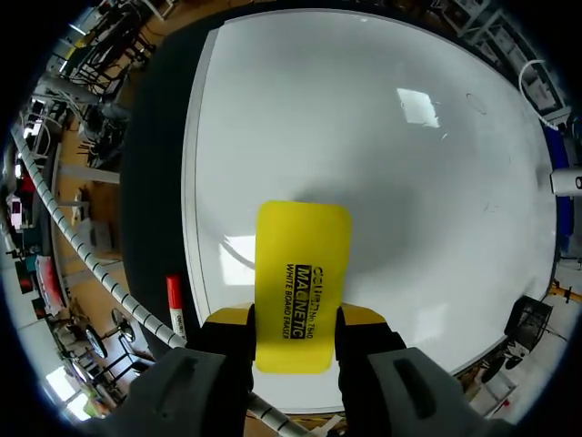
The distance from the camera to the yellow eraser at (301, 286) is 3.6 inches.
Seen from the camera, point (240, 132) lies at a depth of 6.3 inches.
Measured from the camera, the farther of point (258, 375) and point (288, 345) is point (258, 375).
The distance from the camera to point (144, 280) is 7.0 inches.
The actual distance between point (420, 336) and the yellow eraser at (301, 286) is close to 7.2 inches.
Point (154, 150) sits 6.7 inches from the camera.
As far as I can tell, point (248, 222) is 6.4 inches from the camera.
